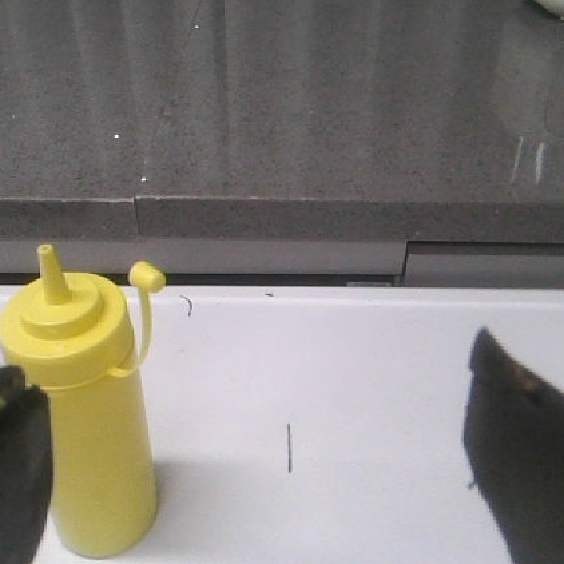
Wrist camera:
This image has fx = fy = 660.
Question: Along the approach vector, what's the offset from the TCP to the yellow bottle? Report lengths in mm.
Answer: Approx. 160 millimetres

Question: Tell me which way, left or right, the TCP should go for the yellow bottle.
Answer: Left

